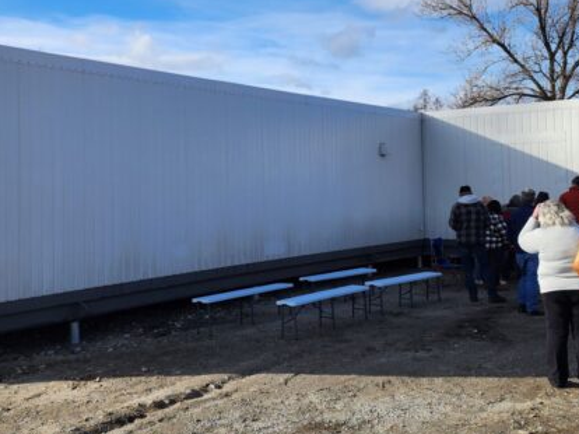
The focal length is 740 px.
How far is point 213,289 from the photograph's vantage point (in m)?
10.0

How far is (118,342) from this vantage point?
8.41 metres

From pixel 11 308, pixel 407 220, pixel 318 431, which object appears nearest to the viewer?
pixel 318 431

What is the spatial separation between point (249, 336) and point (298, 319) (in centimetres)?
117

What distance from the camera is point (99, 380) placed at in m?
6.82

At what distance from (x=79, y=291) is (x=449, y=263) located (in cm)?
831

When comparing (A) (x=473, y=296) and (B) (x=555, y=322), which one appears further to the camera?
(A) (x=473, y=296)

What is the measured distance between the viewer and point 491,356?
7506 millimetres

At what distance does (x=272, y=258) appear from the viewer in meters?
11.0

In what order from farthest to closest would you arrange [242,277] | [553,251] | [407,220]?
[407,220] > [242,277] > [553,251]

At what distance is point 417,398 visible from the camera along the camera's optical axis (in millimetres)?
6112

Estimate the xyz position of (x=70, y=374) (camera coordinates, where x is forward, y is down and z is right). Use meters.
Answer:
(7.04, 1.50, -2.09)

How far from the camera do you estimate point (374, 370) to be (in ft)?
23.1

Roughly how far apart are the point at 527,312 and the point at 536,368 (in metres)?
2.91

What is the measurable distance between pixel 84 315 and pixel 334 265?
5.23m

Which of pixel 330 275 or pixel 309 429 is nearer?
pixel 309 429

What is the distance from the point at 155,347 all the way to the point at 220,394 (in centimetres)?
199

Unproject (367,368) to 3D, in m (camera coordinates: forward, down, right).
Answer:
(7.09, 1.41, 0.72)

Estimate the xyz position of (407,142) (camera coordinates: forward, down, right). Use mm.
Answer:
(14666, -1485, 2319)

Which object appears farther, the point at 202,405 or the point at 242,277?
the point at 242,277

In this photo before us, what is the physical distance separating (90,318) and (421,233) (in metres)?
7.79

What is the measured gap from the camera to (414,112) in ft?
49.5

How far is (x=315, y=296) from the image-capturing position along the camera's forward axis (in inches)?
341
